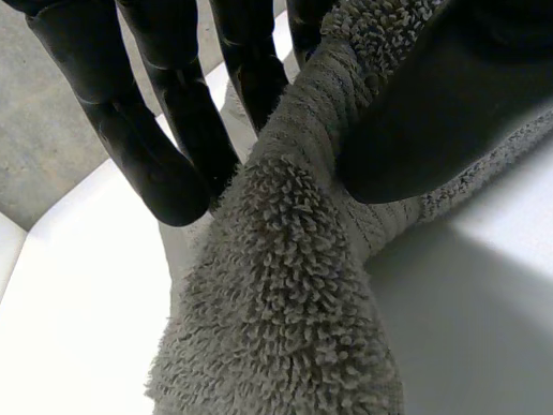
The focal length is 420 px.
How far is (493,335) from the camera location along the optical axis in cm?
10.6

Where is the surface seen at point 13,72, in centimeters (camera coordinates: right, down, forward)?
(-35.6, -18.3, 59.5)

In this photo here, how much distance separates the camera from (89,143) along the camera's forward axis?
25.80 inches

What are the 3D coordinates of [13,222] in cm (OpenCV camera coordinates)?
(-39.5, 2.3, 64.8)

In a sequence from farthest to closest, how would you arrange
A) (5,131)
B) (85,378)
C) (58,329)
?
(5,131) → (58,329) → (85,378)

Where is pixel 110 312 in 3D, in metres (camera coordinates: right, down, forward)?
(-0.102, 0.065, 0.262)

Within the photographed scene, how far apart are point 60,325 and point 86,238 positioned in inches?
5.07

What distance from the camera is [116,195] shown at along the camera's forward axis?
0.460 m

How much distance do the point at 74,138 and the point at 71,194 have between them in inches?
3.30

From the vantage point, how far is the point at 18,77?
23.57 inches

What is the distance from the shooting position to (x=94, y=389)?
212mm

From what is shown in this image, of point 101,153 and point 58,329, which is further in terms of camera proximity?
point 101,153

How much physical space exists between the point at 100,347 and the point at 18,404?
2.67 inches

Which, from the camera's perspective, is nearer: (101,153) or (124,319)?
(124,319)

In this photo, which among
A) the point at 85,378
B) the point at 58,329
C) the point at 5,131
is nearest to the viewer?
the point at 85,378

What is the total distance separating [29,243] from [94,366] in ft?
1.348

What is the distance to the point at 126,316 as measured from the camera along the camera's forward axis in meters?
0.244

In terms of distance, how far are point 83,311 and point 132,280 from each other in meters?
0.048

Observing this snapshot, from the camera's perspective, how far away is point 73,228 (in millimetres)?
476

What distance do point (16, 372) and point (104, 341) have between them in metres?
0.100

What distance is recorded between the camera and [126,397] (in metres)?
0.190

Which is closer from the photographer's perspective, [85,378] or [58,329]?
[85,378]

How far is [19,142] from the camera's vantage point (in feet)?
2.044
